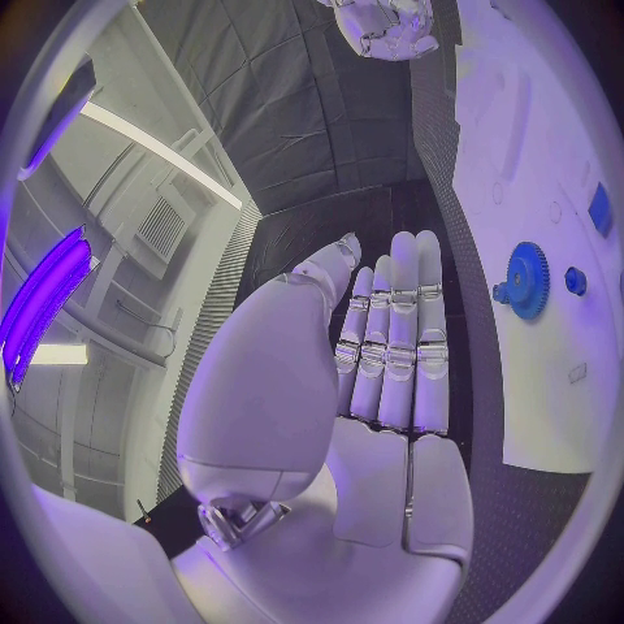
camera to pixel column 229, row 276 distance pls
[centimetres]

It's roughly 120.5 centimetres from the lens.

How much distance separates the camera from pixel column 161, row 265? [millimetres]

Its depth is about 1382 millimetres.

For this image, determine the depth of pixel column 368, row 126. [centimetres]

Looks like 79.8 centimetres.

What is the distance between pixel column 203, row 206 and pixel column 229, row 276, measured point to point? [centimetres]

About 120.2 centimetres.

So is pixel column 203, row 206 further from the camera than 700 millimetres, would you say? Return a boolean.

True

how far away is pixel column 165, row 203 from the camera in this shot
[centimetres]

About 125.9 centimetres from the camera.

